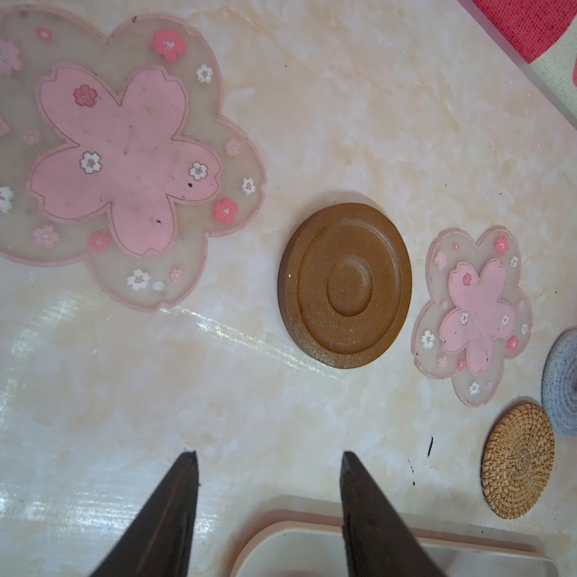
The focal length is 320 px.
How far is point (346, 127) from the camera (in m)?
0.23
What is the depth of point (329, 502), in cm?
24.1
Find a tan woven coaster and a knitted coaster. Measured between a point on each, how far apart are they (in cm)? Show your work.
Tan woven coaster: at (517, 465), depth ≈ 31.9 cm
Knitted coaster: at (571, 375), depth ≈ 34.7 cm
Offset in the image plane ≈ 11.0 cm
Depth offset = 34.7 − 31.9 = 2.8 cm
Distance = √(offset in the image plane² + depth offset²) = √(11.0² + 2.8²) = 11.4 cm
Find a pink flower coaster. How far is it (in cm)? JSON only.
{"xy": [116, 171], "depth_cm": 17.8}
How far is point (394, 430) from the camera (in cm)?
26.3
